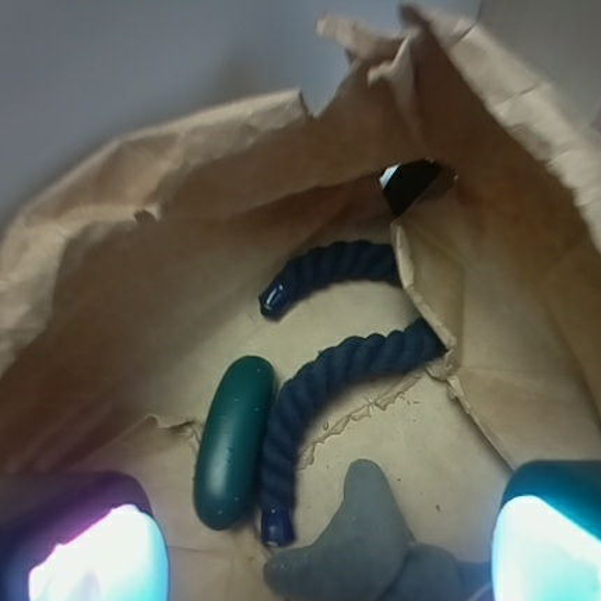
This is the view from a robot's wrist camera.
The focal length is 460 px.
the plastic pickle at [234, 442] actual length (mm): 71
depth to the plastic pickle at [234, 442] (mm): 181
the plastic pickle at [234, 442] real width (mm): 24
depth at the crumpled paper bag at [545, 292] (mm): 188
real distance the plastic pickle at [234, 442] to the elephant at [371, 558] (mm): 67
